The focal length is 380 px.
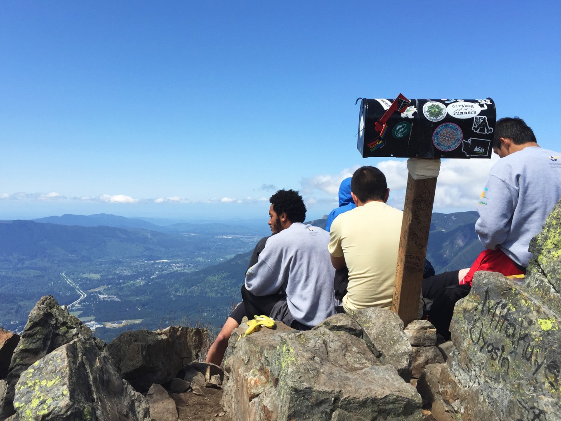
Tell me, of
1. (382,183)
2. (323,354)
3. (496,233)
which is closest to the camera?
(323,354)

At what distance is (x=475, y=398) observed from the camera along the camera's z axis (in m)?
3.54

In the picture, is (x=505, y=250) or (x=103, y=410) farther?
(x=505, y=250)

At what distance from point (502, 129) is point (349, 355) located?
10.9 ft

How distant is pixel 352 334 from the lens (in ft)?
14.2

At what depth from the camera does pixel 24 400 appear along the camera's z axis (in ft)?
9.66

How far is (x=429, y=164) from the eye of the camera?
443 cm

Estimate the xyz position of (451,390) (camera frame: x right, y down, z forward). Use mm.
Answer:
(1713, 1805, 3867)

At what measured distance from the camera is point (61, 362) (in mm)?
3168

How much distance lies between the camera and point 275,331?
16.8 feet

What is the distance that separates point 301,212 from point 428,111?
2.68m

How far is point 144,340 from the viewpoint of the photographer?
605 cm

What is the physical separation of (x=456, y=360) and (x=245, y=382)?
218 cm

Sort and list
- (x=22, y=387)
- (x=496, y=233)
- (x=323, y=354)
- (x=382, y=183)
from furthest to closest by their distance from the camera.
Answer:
(x=382, y=183) → (x=496, y=233) → (x=323, y=354) → (x=22, y=387)

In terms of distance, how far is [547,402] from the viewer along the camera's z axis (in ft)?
9.59

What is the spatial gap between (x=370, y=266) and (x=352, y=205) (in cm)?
197

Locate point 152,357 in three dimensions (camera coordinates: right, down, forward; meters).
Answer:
(-1.94, 2.23, 5.83)

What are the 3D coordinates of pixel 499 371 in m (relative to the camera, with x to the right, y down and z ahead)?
(1.90, 1.40, 3.34)

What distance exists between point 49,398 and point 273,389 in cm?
181

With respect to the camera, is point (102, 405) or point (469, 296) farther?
point (469, 296)

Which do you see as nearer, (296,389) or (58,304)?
(296,389)

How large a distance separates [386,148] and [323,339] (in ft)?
7.16

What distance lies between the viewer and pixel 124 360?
5.73m
